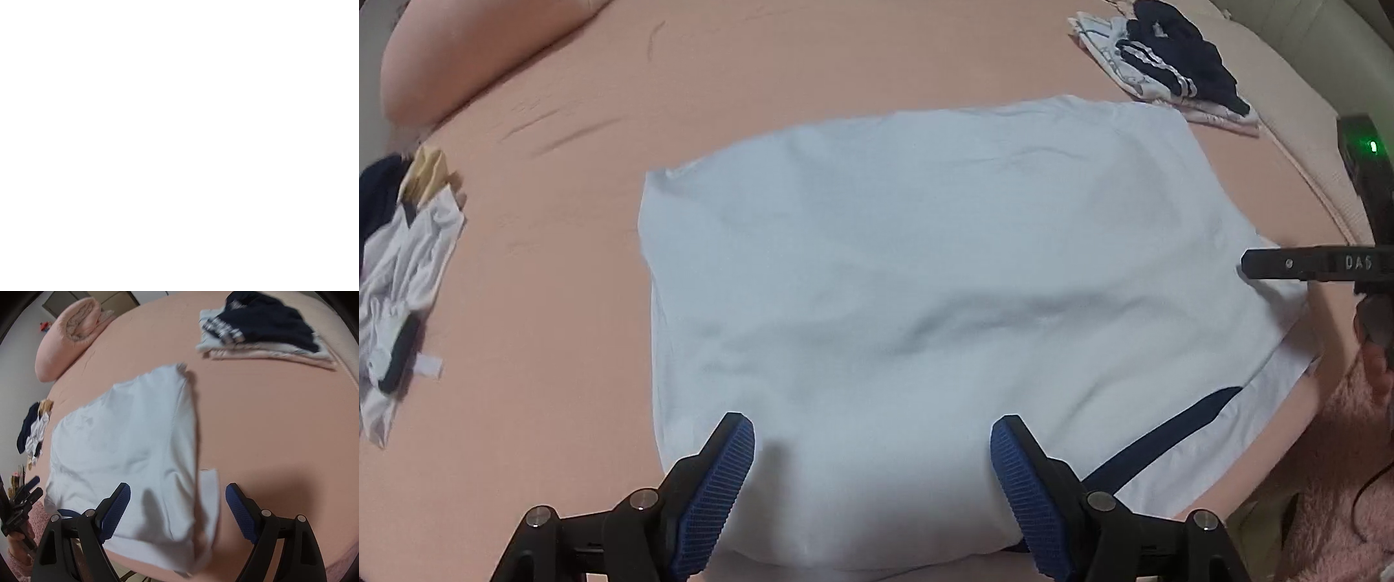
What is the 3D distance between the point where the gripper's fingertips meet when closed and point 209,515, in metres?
0.044

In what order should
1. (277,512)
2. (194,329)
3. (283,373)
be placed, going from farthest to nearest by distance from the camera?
(194,329) > (283,373) > (277,512)

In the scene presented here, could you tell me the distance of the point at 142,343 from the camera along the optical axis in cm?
29.0

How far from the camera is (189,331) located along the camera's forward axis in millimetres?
236

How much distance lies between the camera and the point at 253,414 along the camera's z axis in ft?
0.452

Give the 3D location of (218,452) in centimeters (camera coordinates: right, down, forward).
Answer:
(4.1, 0.8, 14.0)

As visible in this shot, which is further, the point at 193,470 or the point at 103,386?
the point at 103,386

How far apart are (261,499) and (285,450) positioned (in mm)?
57

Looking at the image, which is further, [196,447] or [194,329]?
[194,329]

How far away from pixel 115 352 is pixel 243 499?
1.593 ft

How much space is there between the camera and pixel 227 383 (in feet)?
0.528

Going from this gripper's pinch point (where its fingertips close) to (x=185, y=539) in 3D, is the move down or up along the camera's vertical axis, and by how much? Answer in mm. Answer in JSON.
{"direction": "down", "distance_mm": 57}

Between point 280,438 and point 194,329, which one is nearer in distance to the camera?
point 280,438

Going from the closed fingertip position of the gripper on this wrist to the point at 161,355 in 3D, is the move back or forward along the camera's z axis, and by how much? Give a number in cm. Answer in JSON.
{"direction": "forward", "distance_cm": 10.3}

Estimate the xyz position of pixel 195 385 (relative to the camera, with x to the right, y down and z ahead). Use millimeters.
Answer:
(23, -81, 178)

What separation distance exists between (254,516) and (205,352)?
23.8 centimetres

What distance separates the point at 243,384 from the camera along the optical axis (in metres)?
0.153

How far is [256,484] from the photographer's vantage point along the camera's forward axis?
0.116 meters

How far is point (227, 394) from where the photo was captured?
0.157 meters

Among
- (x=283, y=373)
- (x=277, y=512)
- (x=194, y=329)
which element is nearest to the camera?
(x=277, y=512)

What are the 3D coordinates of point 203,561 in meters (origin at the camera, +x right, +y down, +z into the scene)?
(0.025, 0.122, 0.106)

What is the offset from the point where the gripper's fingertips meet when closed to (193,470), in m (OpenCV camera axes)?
(0.014, -0.010, 0.011)

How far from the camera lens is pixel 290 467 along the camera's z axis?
10.6 cm

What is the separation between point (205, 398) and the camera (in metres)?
0.166

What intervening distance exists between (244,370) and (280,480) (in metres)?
0.149

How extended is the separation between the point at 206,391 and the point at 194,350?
106mm

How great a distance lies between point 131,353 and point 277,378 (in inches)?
12.87
